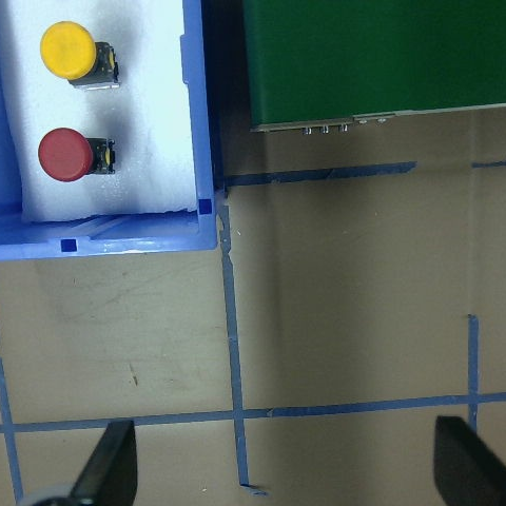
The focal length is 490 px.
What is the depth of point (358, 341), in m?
0.492
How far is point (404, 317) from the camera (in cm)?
48.7
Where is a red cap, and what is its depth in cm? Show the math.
Pixel: (65, 153)
Endpoints: (45, 135), (85, 174)
Size in pixels = √((85 - 45)² + (174 - 135)²) = 56 px
Physical size ≈ 3.8 cm
Distance from the camera = focal length · physical size / size in pixels = 490 · 3.8 / 56 = 33.2 cm
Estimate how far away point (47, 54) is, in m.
0.340
